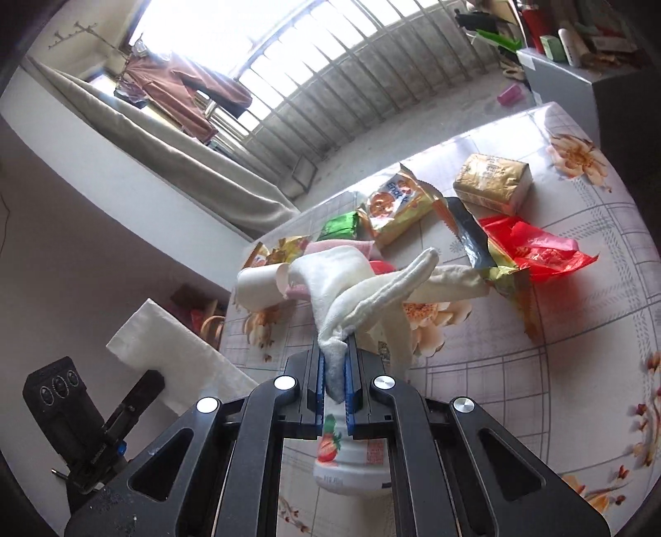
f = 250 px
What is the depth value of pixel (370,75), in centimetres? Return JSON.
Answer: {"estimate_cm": 151}
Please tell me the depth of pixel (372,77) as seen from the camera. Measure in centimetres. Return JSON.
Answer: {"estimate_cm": 152}
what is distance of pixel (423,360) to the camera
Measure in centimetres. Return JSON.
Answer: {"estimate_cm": 20}
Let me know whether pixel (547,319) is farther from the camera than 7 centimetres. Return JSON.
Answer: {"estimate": true}
